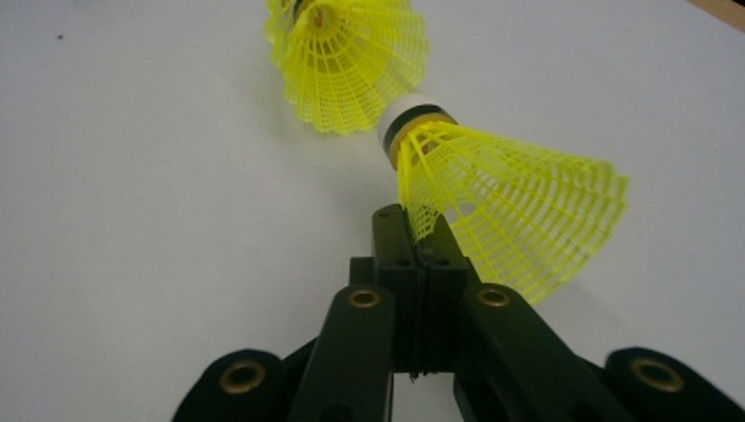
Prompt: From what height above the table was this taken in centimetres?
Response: about 13.3 centimeters

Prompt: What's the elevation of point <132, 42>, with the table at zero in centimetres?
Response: about 0.0 centimeters

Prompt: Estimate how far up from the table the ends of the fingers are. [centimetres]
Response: about 3.5 centimeters

